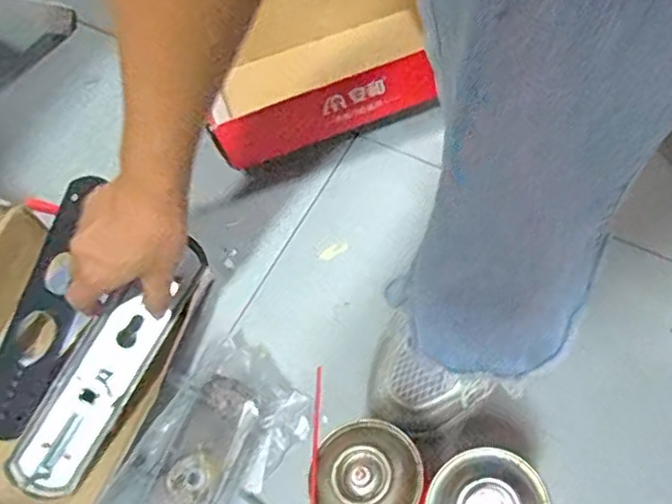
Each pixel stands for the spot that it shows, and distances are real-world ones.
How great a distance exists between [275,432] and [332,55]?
392 millimetres

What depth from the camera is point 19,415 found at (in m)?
0.54

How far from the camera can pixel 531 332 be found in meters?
0.34

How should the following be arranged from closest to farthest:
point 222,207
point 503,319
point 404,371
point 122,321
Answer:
1. point 503,319
2. point 404,371
3. point 122,321
4. point 222,207

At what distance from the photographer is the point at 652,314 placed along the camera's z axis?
0.48 metres

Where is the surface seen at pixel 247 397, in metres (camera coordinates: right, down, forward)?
(-0.063, 0.110, 0.480)

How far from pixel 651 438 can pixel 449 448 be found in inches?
6.25

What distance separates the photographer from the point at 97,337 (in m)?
0.52

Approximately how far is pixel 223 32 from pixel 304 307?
0.849 feet

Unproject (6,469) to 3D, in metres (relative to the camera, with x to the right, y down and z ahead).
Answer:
(-0.239, 0.163, 0.503)

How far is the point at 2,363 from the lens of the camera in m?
0.55

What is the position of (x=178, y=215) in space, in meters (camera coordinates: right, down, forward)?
(-0.098, -0.023, 0.429)

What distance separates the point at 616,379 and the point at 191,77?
0.37m

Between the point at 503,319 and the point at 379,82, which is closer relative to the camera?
the point at 503,319

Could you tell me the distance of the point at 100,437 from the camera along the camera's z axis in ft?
1.67

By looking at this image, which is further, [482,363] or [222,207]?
[222,207]

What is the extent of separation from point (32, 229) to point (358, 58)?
1.141 feet

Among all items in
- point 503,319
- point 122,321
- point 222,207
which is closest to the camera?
point 503,319

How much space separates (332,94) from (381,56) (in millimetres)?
152

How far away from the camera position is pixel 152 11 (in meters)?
0.32

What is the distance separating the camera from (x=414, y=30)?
66.7cm

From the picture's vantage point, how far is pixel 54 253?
55.9cm

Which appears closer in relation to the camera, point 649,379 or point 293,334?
point 649,379
